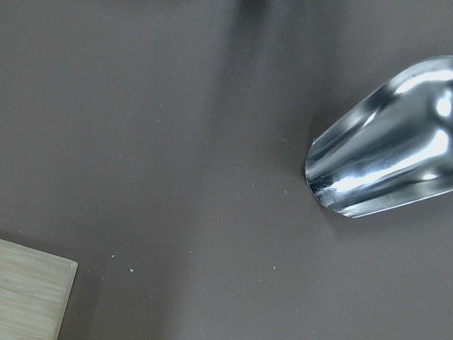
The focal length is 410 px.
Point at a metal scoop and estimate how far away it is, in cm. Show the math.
Location: (410, 145)
Endpoints: (384, 84), (419, 200)
Size in pixels = √((419 − 384)² + (200 − 84)²) = 121 px
True size ≈ 9.3 cm
Distance from the camera = focal length × true size / size in pixels = 410 × 9.3 / 121 = 31.5 cm
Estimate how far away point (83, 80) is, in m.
0.347
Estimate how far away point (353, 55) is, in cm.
34.3
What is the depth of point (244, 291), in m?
0.343
